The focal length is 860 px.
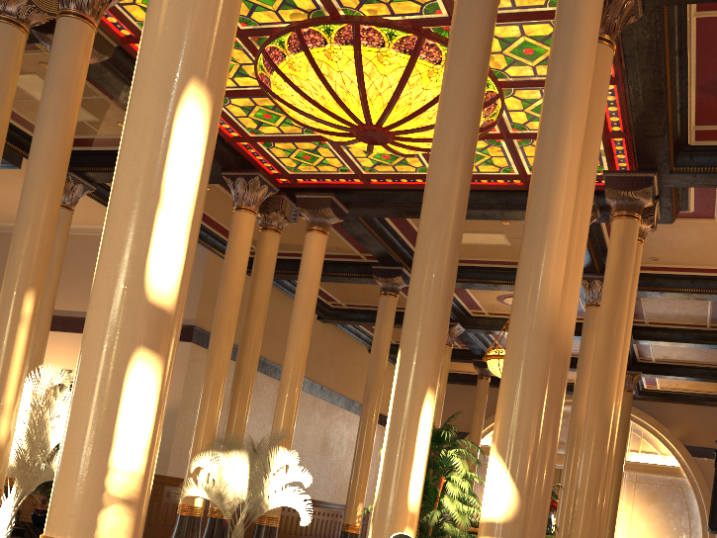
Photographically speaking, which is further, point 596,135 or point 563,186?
point 596,135

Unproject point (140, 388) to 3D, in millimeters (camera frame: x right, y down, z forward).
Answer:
(-795, 439, 3187)

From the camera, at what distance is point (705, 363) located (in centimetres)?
2148

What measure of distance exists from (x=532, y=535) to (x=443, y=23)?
17.5 feet

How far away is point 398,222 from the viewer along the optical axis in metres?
15.3

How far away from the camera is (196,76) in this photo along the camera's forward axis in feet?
11.5

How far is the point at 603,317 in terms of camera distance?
10.8m

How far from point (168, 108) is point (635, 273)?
9412 millimetres

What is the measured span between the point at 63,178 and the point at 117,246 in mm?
5571

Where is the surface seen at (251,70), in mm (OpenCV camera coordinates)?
(-1294, -2307, 11015)

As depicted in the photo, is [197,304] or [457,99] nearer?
[457,99]

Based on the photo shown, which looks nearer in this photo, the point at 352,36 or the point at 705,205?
the point at 352,36

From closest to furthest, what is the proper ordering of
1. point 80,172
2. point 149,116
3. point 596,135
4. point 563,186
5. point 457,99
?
point 149,116 → point 563,186 → point 457,99 → point 596,135 → point 80,172

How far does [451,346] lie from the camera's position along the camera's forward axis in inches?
800

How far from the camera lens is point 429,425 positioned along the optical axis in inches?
249

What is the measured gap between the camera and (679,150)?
1093cm

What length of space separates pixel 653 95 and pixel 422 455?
5.12m

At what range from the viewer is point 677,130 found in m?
10.4

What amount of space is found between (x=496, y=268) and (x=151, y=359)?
13.9 metres

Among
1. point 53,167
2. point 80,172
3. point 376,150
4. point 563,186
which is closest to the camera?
point 563,186

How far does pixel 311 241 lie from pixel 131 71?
3.68 metres

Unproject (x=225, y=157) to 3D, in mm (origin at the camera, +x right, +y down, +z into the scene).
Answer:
(-1956, -1577, 13304)

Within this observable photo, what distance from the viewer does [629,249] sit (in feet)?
36.0
